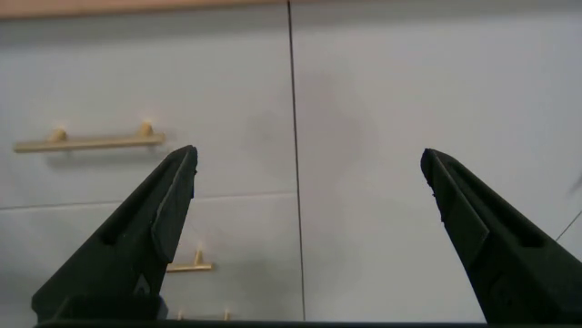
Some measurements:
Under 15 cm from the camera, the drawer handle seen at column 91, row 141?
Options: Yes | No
No
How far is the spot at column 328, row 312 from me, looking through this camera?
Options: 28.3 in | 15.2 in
28.3 in
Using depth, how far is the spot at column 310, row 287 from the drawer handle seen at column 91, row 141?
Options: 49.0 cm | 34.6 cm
49.0 cm
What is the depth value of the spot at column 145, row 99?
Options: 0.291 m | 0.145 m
0.291 m
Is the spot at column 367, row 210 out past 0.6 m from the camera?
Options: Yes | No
No
